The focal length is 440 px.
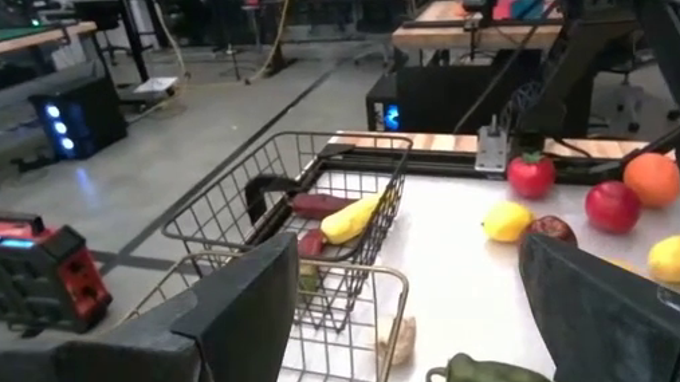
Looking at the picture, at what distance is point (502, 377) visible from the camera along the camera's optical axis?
0.372 meters

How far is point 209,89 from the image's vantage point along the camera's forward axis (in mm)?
4766

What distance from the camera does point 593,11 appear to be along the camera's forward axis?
0.404m

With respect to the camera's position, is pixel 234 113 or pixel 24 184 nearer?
pixel 24 184

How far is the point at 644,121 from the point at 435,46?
1.709m

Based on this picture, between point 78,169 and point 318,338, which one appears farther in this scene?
point 78,169

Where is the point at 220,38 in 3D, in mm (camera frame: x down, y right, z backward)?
(-1903, -1472, -5434)

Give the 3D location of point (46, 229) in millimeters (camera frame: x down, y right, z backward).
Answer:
(145, -1106, -1710)

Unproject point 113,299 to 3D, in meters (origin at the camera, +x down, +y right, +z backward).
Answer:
(0.466, -0.971, -1.942)

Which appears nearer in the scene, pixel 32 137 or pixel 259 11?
pixel 32 137

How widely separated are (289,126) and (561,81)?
307.7 centimetres

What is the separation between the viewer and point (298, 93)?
4.294 metres

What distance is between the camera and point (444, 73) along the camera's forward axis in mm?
1898

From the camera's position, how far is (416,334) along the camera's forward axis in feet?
1.533

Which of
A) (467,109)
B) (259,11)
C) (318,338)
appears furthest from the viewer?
(259,11)

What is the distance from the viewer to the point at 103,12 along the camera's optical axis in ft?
12.744

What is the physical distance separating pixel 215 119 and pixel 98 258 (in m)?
1.903

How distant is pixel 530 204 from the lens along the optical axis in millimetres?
655

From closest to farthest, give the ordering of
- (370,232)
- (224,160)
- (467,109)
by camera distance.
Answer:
(370,232) < (467,109) < (224,160)

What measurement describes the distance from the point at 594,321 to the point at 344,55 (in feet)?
18.177

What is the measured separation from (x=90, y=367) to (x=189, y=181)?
2980 mm

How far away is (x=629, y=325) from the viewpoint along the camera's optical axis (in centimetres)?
6.6

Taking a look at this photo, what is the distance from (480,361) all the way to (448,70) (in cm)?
165.4
